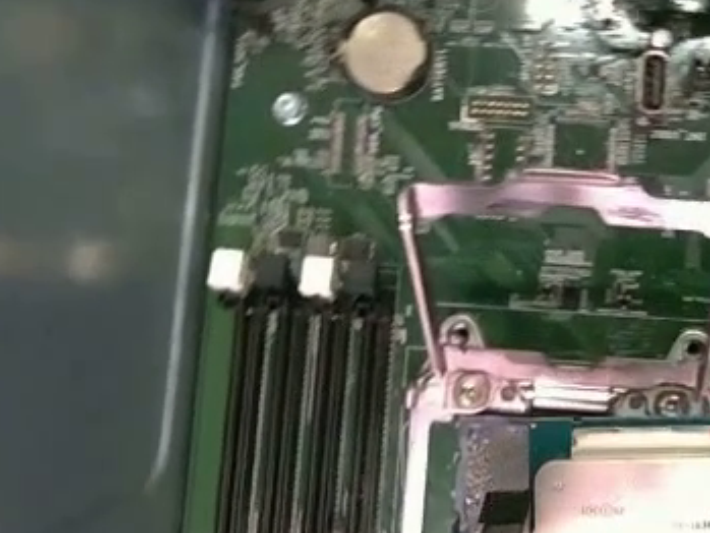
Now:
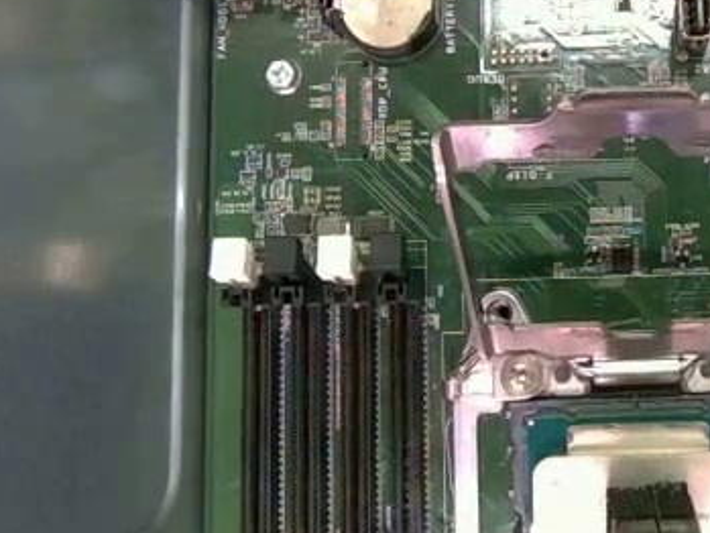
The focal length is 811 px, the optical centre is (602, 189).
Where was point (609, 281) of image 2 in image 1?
[557, 316]
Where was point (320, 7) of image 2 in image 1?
[327, 49]
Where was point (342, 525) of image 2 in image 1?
[304, 507]
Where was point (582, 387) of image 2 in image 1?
[523, 407]
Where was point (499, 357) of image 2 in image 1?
[452, 374]
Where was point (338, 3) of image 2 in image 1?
[342, 49]
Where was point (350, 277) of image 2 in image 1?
[329, 294]
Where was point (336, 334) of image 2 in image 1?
[314, 340]
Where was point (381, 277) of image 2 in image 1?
[356, 297]
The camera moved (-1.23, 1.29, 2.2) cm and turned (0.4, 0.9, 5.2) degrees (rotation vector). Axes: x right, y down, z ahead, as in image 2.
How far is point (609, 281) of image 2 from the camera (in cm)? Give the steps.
Same point in image 1: (557, 316)
Lens distortion: small
With the camera's turn undone = (557, 316) rotated by (-0.4, -0.9, -5.2) degrees = (556, 326)
Parallax in x = 556 − 609 = -53 px
Pixels from centre = 556 − 602 = -46 px
Depth = (focal length × move right − pixels from centre × move ahead) ÷ parallax = (811 × (-1.23) − (-46) × 2.2) ÷ (-53) = (-997.53 − (-101.2)) ÷ (-53) = -896.33 ÷ (-53) = 16.9 cm
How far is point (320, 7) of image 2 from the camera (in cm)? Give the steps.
Same point in image 1: (327, 49)
Lens distortion: small
With the camera's turn undone = (327, 49) rotated by (-0.4, -0.9, -5.2) degrees = (302, 80)
Parallax in y = 80 − 7 = 73 px
Pixels from centre = 80 − 189 = -109 px
Depth = (focal length × move down − pixels from centre × move ahead) ÷ parallax = (811 × 1.29 − (-109) × 2.2) ÷ 73 = (1046.19 − (-239.8)) ÷ 73 = 1285.99 ÷ 73 = 17.6 cm
